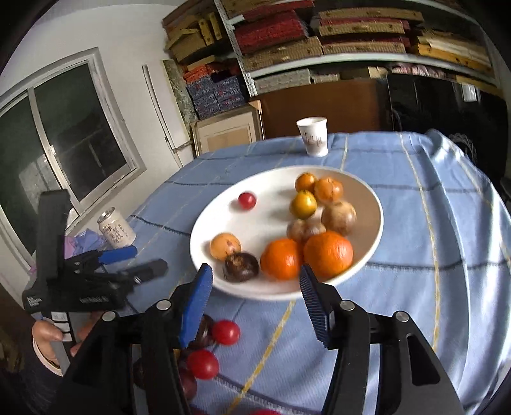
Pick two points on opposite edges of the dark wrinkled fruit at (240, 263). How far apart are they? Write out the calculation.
Physical size ≈ 3.3 cm
Edges: (239, 252), (242, 282)
Apparent size = √((242 - 239)² + (282 - 252)²) = 30 px
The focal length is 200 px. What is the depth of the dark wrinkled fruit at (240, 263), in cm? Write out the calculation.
Distance = focal length · physical size / apparent size = 200 · 3.3 / 30 = 22.0 cm
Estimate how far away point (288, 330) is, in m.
0.17
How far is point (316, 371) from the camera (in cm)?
12.5
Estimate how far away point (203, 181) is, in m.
0.52
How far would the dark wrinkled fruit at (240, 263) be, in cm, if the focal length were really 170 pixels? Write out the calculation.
Distance = focal length · physical size / apparent size = 170 · 3.3 / 30 = 18.7 cm
